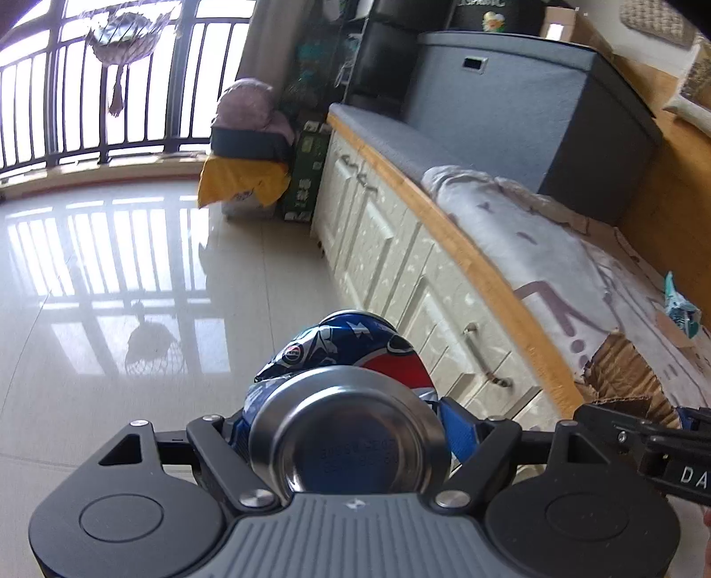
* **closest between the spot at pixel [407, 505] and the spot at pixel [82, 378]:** spot at pixel [407, 505]
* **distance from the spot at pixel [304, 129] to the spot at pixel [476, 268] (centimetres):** 101.8
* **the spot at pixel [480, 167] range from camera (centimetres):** 64.9
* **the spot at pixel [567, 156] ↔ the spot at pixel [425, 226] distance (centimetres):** 31.5
